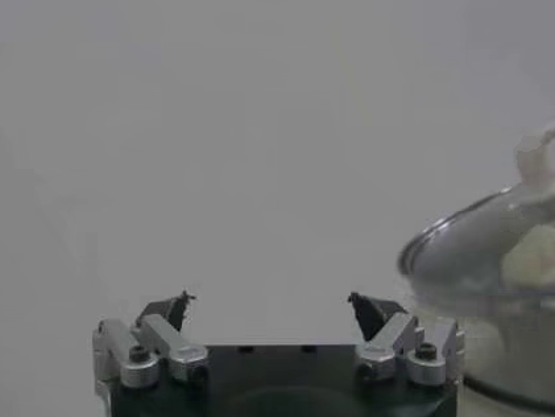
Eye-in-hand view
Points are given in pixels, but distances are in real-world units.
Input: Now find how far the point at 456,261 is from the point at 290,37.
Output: Just about 32.3 centimetres.
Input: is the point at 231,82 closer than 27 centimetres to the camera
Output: no
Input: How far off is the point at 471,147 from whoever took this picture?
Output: Estimated at 61.2 centimetres.
